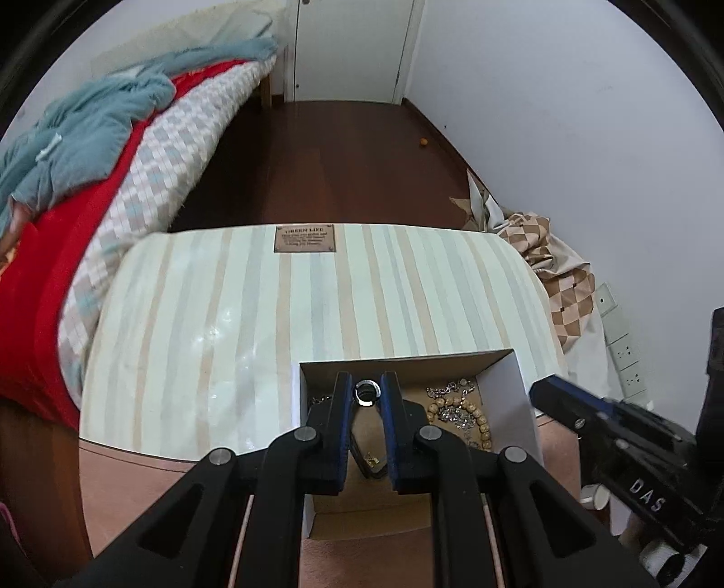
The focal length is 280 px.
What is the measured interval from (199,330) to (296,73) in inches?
84.91

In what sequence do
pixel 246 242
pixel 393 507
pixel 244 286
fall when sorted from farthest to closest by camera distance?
1. pixel 246 242
2. pixel 244 286
3. pixel 393 507

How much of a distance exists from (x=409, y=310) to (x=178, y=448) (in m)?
0.277

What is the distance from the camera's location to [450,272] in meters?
0.334

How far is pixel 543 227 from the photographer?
639mm

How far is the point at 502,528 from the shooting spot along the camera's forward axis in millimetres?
50

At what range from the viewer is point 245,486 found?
64mm

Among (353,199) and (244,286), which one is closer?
(244,286)

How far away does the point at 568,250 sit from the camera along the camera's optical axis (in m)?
0.662

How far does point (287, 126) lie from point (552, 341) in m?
1.744

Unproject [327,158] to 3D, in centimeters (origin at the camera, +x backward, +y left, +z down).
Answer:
(-122.3, 18.0, -73.4)

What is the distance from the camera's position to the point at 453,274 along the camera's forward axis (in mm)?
333

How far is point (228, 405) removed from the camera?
0.727 ft

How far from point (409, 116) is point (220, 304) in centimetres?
207.3

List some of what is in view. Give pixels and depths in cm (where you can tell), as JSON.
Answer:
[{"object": "small plaque", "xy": [305, 238], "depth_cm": 33.1}, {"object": "open cardboard box", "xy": [497, 362], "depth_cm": 22.9}, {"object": "wooden bead bracelet", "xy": [479, 420]}, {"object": "striped mat", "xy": [271, 316], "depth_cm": 27.3}, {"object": "silver ring", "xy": [368, 390]}]

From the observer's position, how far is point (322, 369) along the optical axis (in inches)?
7.64

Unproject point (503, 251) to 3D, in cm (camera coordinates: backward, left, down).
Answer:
(-36.5, -20.4, -8.3)

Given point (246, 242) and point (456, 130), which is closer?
point (246, 242)
